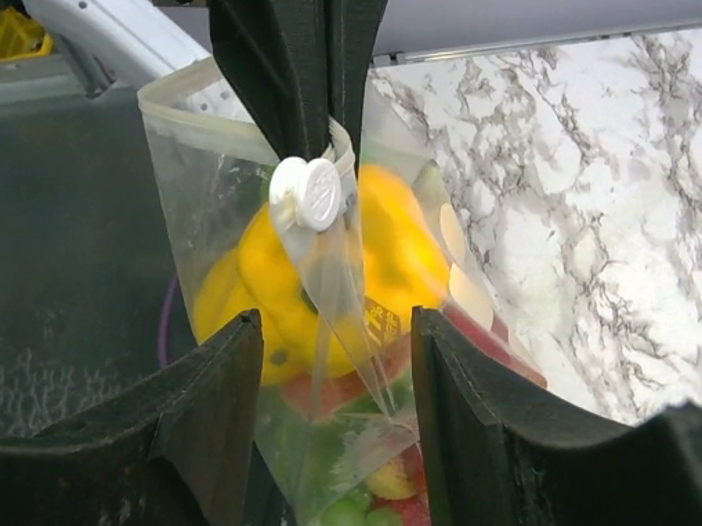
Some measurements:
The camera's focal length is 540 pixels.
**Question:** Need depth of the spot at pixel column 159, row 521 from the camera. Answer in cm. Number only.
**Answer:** 7.4

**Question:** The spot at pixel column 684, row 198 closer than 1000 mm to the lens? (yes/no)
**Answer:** Yes.

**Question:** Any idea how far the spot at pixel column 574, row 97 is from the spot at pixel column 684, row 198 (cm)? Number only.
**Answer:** 16.4

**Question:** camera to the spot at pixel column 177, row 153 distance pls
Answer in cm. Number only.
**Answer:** 21.4

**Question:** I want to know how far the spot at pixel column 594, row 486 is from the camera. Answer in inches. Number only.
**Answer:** 1.7

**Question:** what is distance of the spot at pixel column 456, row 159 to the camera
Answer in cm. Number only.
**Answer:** 57.1

